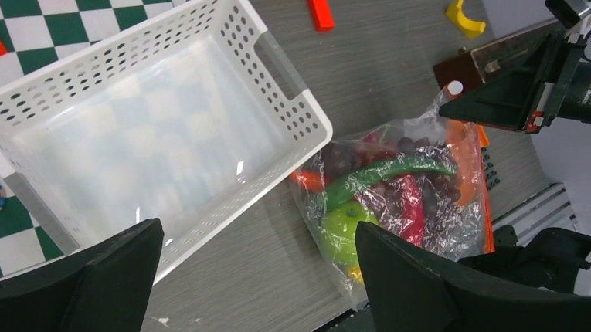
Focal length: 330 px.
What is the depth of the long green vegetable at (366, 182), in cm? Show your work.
Physical size ≈ 13.7 cm
Endpoints: (326, 194), (436, 162)
Apparent size = √((436 - 326)² + (194 - 162)²) = 115 px
Distance = focal length · physical size / apparent size = 330 · 13.7 / 115 = 39.3 cm
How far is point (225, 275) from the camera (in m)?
0.409
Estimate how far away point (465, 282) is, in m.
0.077
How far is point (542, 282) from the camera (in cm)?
44.9
